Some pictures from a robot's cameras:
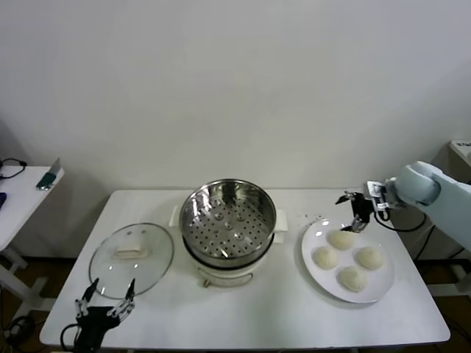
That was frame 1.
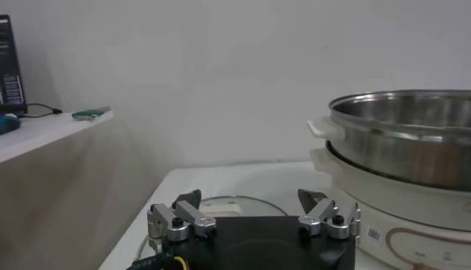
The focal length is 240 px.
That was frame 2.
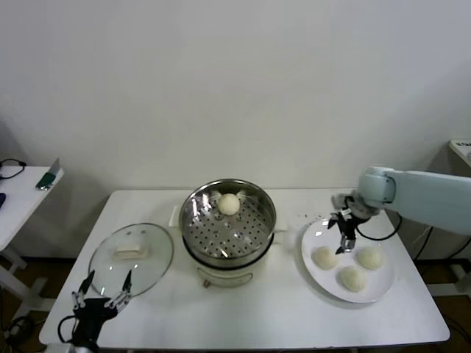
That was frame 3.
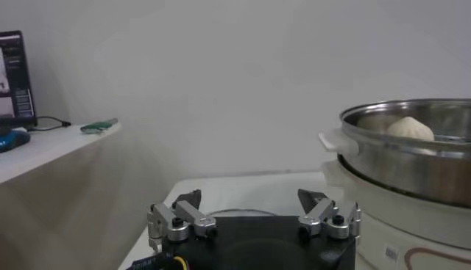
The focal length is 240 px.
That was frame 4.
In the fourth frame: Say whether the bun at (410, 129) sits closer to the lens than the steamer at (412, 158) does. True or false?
False.
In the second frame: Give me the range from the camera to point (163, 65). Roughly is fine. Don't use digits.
Sixty-nine centimetres.
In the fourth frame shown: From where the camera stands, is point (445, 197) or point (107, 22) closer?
Point (445, 197).
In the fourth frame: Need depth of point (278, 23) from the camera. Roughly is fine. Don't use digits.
Sixty-two centimetres.
